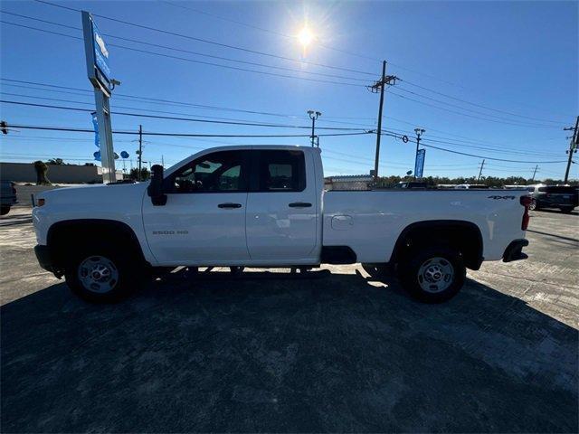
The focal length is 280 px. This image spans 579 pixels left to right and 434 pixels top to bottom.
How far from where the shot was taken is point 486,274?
516cm

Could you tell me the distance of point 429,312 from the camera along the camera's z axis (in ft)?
11.9

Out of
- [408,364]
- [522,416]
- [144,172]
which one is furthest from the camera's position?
[144,172]

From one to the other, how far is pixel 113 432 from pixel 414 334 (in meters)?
2.85

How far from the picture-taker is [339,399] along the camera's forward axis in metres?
2.20

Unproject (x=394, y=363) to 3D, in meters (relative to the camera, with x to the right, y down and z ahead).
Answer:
(1.00, 1.38, 2.64)

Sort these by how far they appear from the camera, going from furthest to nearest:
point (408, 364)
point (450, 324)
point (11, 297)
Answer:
point (11, 297), point (450, 324), point (408, 364)

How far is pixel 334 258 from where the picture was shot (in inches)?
145

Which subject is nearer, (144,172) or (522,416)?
(522,416)

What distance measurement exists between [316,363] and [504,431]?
1418 millimetres

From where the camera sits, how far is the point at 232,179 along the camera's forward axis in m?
3.62

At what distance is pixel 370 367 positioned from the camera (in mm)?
2570

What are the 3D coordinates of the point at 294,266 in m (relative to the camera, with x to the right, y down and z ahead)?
(0.07, 0.67, 3.82)

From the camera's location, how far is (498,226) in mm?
3699

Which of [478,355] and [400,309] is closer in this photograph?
[478,355]

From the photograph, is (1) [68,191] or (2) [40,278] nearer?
(1) [68,191]

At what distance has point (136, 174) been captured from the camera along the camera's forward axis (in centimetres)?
5369

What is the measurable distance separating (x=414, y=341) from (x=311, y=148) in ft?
8.48

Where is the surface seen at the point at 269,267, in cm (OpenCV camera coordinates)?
(-28, 68, 378)

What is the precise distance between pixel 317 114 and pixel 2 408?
39711 millimetres

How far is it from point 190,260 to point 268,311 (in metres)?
1.22

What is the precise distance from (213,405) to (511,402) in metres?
2.33

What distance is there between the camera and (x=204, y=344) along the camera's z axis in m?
2.89
